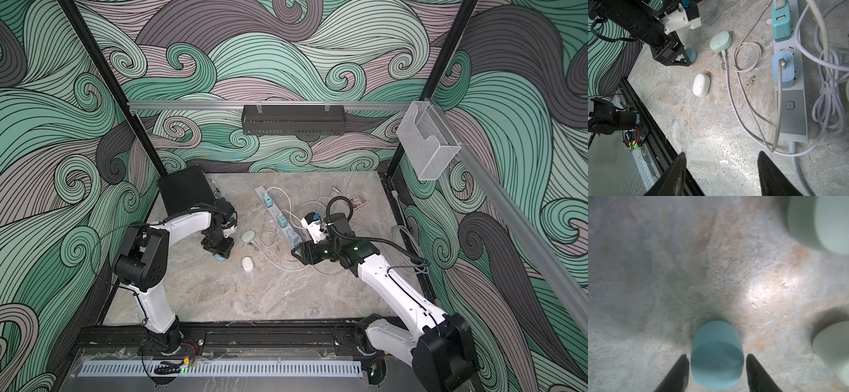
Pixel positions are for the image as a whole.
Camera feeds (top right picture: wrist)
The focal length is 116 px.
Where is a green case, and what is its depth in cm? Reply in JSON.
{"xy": [720, 42], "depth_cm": 29.8}
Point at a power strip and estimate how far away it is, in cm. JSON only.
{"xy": [791, 115], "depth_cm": 18.4}
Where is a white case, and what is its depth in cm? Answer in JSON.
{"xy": [701, 85], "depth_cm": 29.7}
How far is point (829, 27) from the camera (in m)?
0.212
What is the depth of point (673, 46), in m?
0.267
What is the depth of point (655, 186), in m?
0.063
